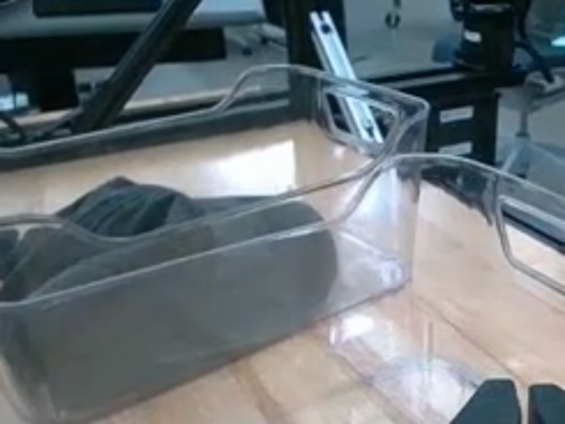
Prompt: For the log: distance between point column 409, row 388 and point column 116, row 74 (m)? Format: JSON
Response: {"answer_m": 0.490}

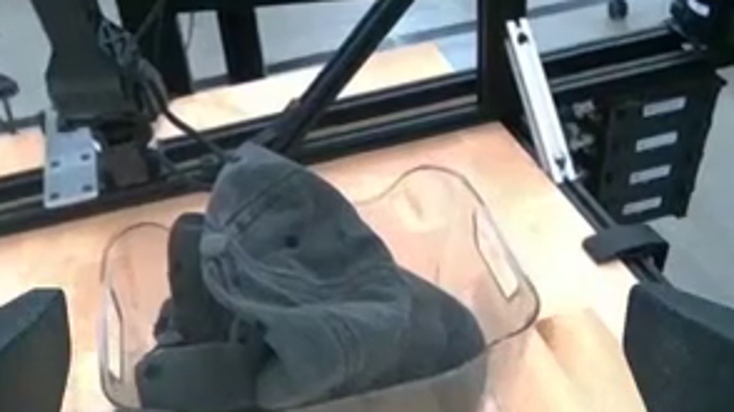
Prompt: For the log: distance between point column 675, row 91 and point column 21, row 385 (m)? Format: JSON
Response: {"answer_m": 0.877}

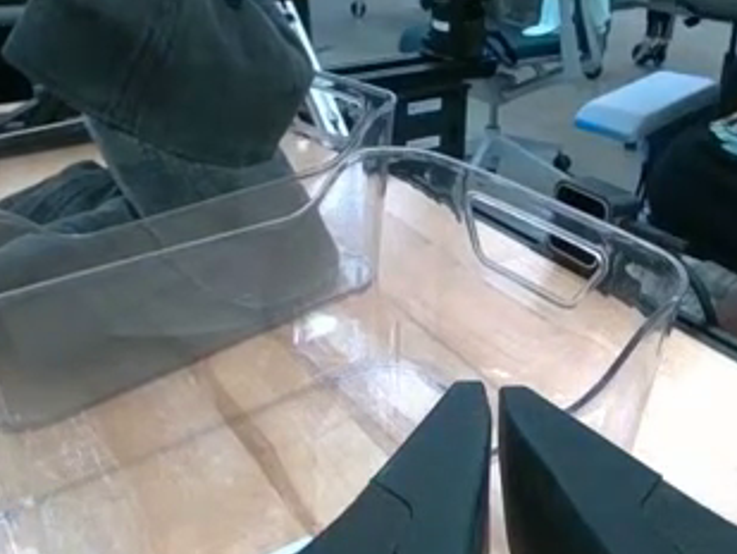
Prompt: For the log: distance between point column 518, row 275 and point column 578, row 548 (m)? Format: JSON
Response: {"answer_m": 0.420}

